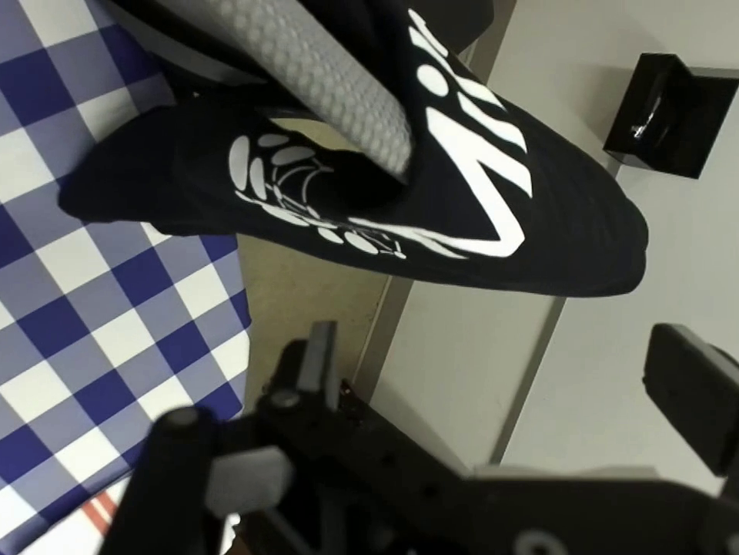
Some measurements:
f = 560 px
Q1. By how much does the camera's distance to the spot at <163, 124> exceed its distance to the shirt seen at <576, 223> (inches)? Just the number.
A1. 5.9

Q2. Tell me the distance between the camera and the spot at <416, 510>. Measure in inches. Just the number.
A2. 3.2

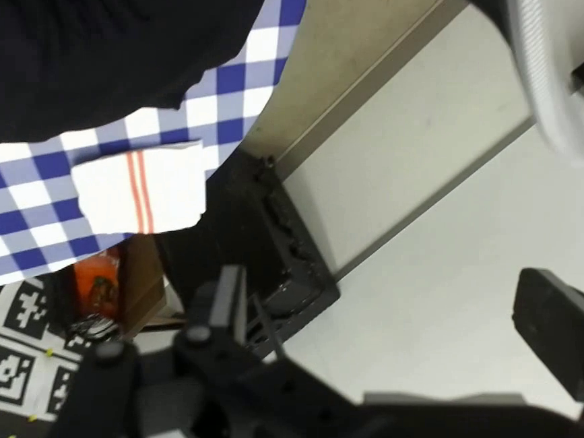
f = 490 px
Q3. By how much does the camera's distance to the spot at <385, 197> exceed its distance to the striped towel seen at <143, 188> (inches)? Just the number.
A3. 31.4

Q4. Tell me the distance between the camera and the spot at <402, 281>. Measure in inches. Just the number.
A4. 54.5

